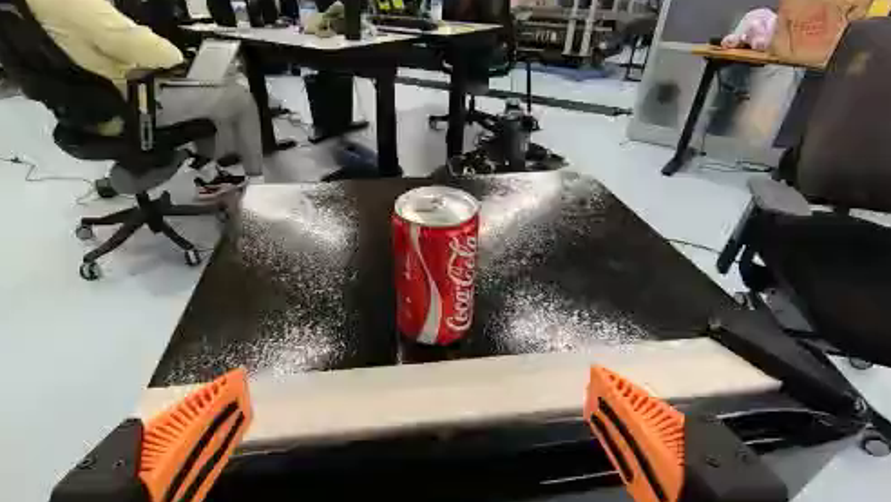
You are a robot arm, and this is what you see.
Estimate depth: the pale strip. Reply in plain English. By my estimate, the pale strip is 27.5 centimetres from the camera.
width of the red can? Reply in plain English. The estimated width of the red can is 5.4 centimetres.
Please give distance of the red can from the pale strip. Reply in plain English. The real-world distance between the red can and the pale strip is approximately 8.1 centimetres.
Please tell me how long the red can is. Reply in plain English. The length of the red can is about 11.1 centimetres.
